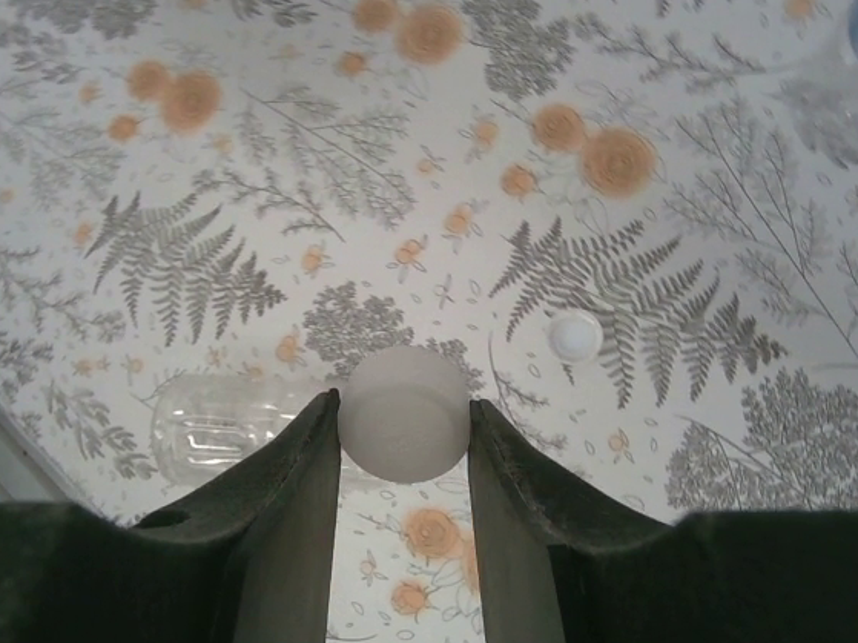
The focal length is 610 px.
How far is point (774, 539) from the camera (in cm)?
3.3
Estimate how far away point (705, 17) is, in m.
0.346
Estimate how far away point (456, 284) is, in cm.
36.0
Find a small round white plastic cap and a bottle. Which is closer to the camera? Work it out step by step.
Small round white plastic cap: at (404, 422), depth: about 13.9 cm
Bottle: at (214, 419), depth: about 38.6 cm
Comparison: 13.9 < 38.6
Answer: small round white plastic cap
